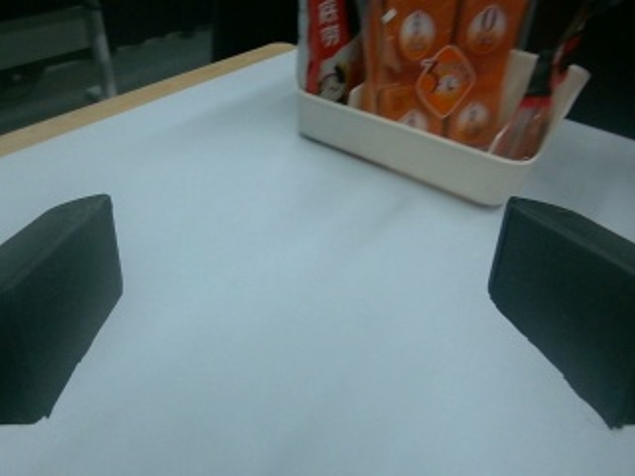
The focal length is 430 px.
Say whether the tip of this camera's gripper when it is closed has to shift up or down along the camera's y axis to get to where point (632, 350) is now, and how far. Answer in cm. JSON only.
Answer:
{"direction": "down", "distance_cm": 2.2}

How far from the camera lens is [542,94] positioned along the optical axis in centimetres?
32.8

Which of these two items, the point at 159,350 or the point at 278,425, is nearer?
the point at 278,425

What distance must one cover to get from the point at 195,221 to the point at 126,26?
2342 mm

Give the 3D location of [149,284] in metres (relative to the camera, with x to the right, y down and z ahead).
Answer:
(-0.112, 0.031, 0.278)

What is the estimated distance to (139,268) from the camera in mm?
286

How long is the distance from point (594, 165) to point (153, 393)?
0.47 metres

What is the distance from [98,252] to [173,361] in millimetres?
177

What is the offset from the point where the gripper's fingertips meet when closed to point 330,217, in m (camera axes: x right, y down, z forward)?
(0.015, -0.013, 0.248)

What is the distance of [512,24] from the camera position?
39.3 centimetres

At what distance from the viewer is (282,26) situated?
1.37 metres

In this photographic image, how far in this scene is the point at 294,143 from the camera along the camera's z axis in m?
0.44

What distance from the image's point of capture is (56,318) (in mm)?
67

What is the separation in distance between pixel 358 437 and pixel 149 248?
0.617 feet

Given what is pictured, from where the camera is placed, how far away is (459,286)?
0.32 metres

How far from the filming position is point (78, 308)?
0.242 feet

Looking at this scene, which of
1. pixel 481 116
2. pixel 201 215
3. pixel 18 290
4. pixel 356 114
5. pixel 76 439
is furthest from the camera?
pixel 481 116

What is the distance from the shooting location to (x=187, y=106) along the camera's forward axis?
47.2 centimetres

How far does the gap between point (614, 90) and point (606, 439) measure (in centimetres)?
44.2

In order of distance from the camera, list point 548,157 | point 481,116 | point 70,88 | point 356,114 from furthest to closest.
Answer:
point 70,88 > point 548,157 > point 481,116 > point 356,114

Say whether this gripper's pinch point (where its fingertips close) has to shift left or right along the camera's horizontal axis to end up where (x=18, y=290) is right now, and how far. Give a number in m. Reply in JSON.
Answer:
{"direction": "left", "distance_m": 0.038}

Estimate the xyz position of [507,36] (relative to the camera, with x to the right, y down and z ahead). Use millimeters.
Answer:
(167, -179, 397)

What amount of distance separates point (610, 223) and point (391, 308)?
0.24m

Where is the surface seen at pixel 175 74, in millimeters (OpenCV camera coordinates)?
(-710, -818, 2088)

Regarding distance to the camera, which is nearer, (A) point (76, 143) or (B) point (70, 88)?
(A) point (76, 143)

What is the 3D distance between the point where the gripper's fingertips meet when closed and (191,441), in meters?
0.16
